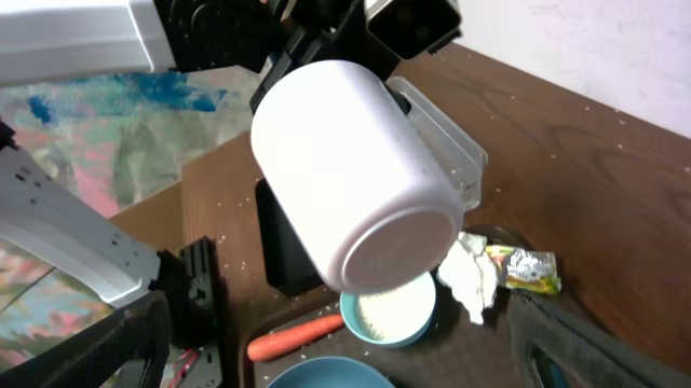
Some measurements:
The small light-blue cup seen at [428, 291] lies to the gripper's right.
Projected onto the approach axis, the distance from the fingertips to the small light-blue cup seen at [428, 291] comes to 26.7 cm.
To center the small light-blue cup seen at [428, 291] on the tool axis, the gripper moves 10.3 cm to the right and 21.7 cm down.
